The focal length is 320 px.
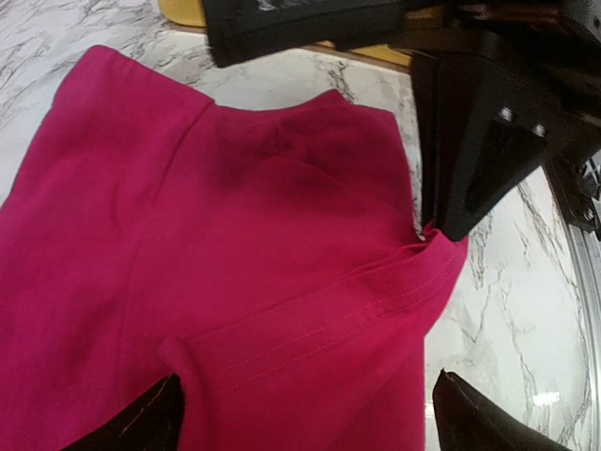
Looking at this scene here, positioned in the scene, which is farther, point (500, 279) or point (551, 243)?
point (551, 243)

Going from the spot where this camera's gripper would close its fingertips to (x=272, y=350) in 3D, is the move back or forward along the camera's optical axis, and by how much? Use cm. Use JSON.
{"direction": "forward", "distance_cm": 1.9}

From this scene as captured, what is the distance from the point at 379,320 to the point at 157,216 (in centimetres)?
10.3

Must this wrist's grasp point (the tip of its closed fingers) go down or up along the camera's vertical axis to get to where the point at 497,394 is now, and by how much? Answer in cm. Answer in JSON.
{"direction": "down", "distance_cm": 3.4}

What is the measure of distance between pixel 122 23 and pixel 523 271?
0.384 m

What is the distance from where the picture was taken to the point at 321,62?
9.04 inches

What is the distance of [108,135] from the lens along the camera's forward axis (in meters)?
0.134

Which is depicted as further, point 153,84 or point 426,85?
point 153,84

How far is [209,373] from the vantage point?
0.338 ft

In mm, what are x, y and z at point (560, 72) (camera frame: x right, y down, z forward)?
(82, -51, 70)

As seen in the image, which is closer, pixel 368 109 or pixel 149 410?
pixel 149 410

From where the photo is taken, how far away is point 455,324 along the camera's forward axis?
14.9 centimetres

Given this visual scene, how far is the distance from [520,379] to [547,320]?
5.0 centimetres

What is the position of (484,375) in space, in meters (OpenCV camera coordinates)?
(0.094, 0.076, 0.138)

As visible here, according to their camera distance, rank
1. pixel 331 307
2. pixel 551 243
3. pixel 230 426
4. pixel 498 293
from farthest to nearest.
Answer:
pixel 551 243
pixel 498 293
pixel 331 307
pixel 230 426

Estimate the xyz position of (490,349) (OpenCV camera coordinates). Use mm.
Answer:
(101, 64, 146)

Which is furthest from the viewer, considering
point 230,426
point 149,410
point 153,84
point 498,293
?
point 498,293

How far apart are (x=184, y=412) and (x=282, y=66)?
0.226 meters

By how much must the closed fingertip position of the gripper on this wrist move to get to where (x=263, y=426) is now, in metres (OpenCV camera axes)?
(-0.016, 0.015, 0.004)

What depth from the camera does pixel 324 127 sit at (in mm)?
170

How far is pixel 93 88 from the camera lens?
132 millimetres

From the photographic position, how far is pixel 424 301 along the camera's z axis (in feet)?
0.417

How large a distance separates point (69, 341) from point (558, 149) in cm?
21.0

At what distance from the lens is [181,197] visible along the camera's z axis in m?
0.132

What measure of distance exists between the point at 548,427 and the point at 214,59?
0.245 m

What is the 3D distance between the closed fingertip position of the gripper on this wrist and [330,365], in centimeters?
2.0

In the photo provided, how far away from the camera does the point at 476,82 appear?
0.080 metres
